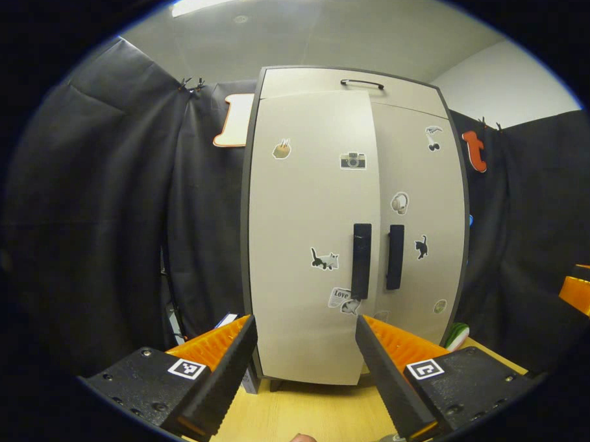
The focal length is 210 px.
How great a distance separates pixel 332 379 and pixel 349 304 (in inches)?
10.26

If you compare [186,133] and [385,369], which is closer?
[385,369]

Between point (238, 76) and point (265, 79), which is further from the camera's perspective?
point (238, 76)

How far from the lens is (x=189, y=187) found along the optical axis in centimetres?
76.3

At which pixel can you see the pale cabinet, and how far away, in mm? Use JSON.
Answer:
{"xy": [347, 231], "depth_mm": 368}

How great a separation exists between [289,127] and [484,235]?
1.017 metres

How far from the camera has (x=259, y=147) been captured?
0.407m

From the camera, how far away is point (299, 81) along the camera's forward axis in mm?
421

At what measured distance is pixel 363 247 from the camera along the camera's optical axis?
1.117ft

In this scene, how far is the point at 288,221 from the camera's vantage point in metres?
0.389

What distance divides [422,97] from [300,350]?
2.632 ft

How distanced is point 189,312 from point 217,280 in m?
0.217

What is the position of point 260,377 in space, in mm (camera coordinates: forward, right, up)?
(410, -105, -486)

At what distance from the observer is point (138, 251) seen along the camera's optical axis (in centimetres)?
53.8

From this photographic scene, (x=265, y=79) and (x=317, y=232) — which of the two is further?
(x=265, y=79)

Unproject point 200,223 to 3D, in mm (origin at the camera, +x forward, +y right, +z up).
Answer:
(772, -380, -8)

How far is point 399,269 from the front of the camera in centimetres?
35.5

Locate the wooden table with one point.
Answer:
(309,413)

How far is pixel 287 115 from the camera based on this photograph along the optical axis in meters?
0.399
